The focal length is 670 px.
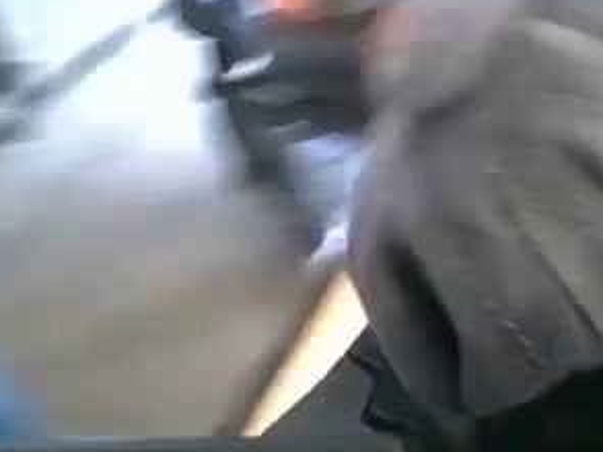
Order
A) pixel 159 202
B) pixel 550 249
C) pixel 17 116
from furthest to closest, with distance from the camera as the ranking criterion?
1. pixel 17 116
2. pixel 159 202
3. pixel 550 249

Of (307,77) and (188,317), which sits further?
(188,317)

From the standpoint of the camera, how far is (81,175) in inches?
81.96

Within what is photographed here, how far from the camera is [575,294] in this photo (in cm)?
7.2

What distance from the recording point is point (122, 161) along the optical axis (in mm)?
2111

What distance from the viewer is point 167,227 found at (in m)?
1.891

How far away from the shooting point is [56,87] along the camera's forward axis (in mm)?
2430

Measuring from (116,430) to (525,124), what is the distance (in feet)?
5.013

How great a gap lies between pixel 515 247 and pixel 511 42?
27 millimetres

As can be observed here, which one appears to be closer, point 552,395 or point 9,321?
point 552,395

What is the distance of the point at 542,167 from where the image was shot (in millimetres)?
77

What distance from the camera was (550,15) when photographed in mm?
79

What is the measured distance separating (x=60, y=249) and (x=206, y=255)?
400 millimetres

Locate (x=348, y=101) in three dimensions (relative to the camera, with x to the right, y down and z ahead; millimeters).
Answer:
(57, -146, 772)

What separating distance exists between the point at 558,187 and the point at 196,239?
5.903ft

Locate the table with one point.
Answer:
(313,354)

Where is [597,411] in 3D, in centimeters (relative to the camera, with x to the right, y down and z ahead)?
(2.8, 1.7, 6.0)

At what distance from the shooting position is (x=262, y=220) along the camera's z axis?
1.873 metres
